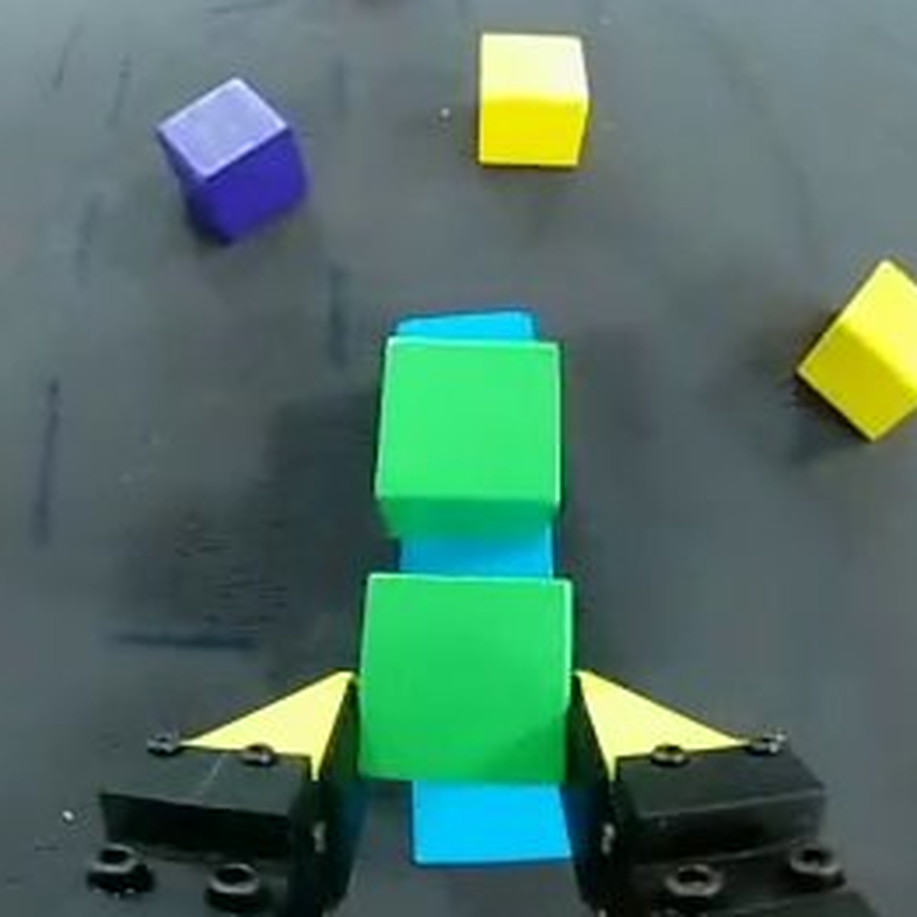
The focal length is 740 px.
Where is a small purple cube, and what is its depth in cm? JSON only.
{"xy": [229, 145], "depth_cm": 18.5}
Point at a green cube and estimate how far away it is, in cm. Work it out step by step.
Pixel: (470, 652)
Endpoints: (358, 676), (568, 682)
Size in the image = sqrt((568 - 358)**2 + (682 - 676)**2) = 210 px
True size ~ 2.9 cm
Depth = focal length * true size / size in the image = 740 * 2.9 / 210 = 10.2 cm
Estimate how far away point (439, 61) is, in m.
0.24
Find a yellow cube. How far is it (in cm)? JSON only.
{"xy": [883, 355], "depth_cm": 16.2}
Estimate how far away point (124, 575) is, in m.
0.17
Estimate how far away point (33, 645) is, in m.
0.16
